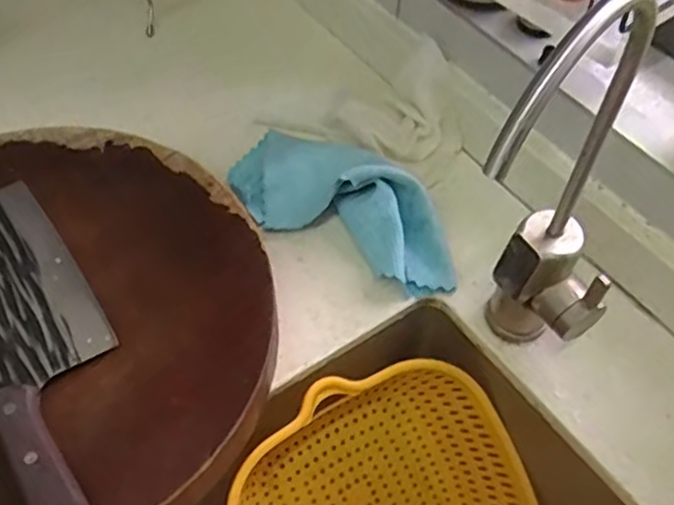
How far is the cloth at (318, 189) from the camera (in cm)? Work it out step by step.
Edges: (229, 171), (455, 272)
Physical size ~ 19.8 cm
Size in pixels = sqrt((455 - 229)**2 + (272 - 171)**2) = 248 px
Focal length ~ 650 px
Depth = focal length * physical size / size in pixels = 650 * 19.8 / 248 = 51.9 cm
